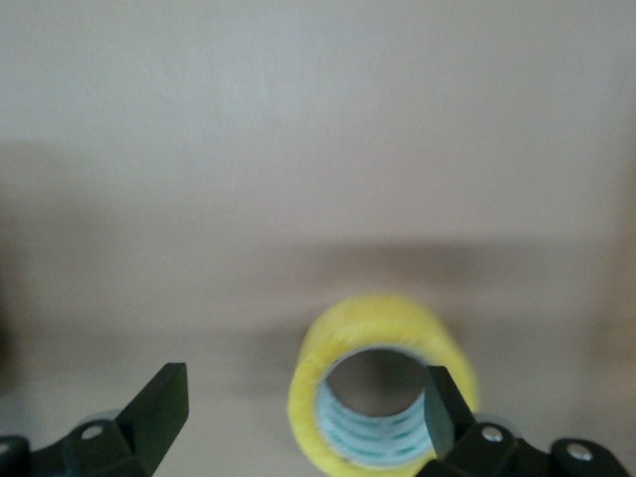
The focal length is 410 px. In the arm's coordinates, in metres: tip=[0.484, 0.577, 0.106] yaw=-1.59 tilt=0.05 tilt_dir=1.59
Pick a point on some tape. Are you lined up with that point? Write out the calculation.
Tape: at (347, 443)
Going straight down, the gripper lands at: (327, 295)
Offset right in the image ≈ 0.013 m
Offset up in the image ≈ -0.073 m
Image right, in the arm's axes = (cos(yaw), sin(yaw)) = (cos(-1.59), sin(-1.59)) = (-0.019, -1.000)
Image up, in the arm's axes = (-sin(yaw), cos(yaw)) = (1.000, -0.019)
Move = offset right × image right + offset up × image up = 0.013 × (-0.019, -1.000) + (-0.073) × (1.000, -0.019) = (-0.073, -0.012) m
New position = tip + move = (0.484, 0.577) + (-0.073, -0.012) = (0.411, 0.565) m
Distance to move = √((-0.073)² + (-0.012)²) = 0.074 m
Lined up (within 0.02 m)? 0.074 ≥ 0.02, so no
